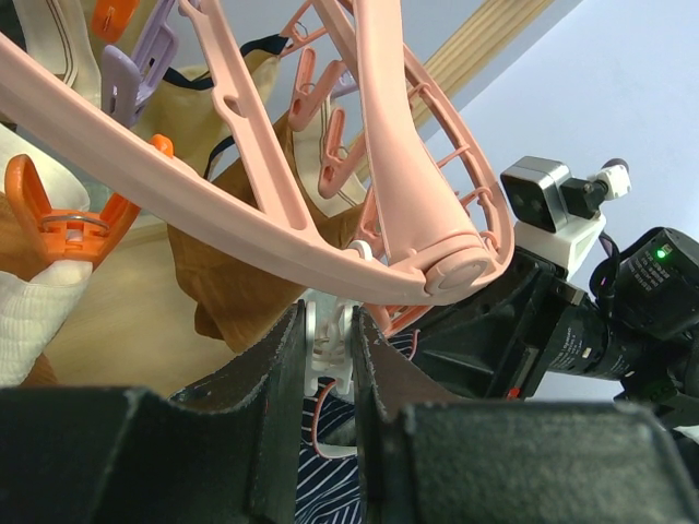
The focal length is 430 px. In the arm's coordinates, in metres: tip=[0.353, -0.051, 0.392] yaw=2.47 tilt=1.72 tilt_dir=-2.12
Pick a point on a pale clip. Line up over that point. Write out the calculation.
Pale clip: at (328, 341)
Where the gripper would land: (330, 315)
Gap right in the image ≈ 0.001 m
Gap up in the image ≈ -0.009 m
Image right, in the arm's axes = (cos(yaw), sin(yaw)) = (cos(2.47), sin(2.47)) = (-0.783, 0.622)
Image up, in the arm's axes = (-sin(yaw), cos(yaw)) = (-0.622, -0.783)
Move = gap right × image right + gap up × image up = 0.001 × (-0.783, 0.622) + (-0.009) × (-0.622, -0.783) = (0.005, 0.008) m
Goal = tip + move = (0.353, -0.051) + (0.005, 0.008) = (0.358, -0.043) m
Length of the move = √(0.005² + 0.008²) = 0.009 m
Lined up to begin with (within 0.02 m)? 0.009 < 0.02, so yes
